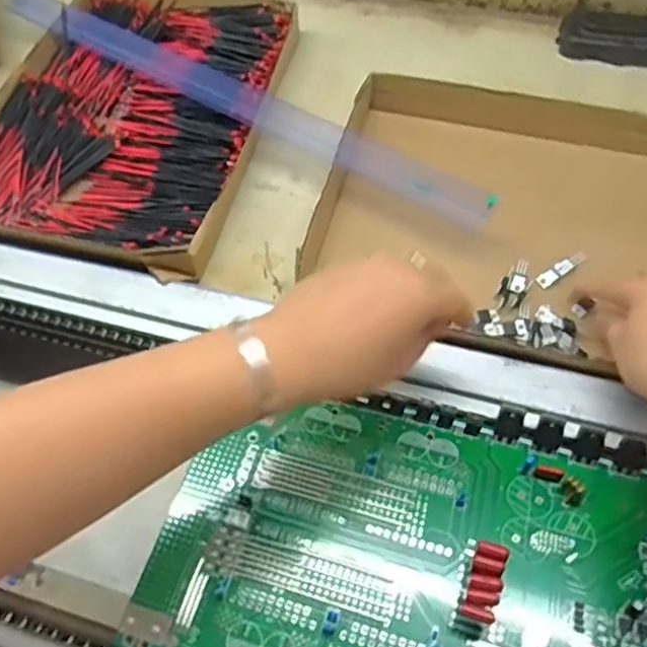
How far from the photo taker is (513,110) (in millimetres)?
524

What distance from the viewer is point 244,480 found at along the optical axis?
38.4 centimetres

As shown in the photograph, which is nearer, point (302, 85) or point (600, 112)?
point (600, 112)

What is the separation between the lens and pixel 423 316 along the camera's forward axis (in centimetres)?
31.5

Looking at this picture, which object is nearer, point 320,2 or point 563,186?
point 563,186

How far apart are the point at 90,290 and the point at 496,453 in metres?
0.302

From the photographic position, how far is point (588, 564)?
357mm

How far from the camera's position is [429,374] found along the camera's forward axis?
41.5 centimetres

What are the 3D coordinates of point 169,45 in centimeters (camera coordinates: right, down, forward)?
(-14.9, -26.9, 60.7)

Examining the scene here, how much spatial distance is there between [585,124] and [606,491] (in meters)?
0.297

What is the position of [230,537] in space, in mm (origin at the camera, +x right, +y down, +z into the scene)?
(-53, 122, 363)

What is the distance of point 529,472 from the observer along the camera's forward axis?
385mm

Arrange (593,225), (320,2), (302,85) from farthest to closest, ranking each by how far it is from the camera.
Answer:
(320,2) > (302,85) > (593,225)

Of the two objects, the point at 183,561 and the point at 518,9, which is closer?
the point at 183,561

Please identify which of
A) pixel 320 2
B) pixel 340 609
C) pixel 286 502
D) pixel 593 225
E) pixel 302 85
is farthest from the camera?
pixel 320 2

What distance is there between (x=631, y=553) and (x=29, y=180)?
50.7 centimetres

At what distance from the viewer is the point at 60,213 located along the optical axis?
1.673 feet

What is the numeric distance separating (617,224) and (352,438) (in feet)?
0.868

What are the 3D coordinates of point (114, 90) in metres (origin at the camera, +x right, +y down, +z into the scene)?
(-0.192, -0.213, 0.576)

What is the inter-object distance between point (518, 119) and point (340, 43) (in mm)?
205

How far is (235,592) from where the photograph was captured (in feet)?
1.135

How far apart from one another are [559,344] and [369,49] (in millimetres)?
350

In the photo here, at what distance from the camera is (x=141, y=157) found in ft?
1.763
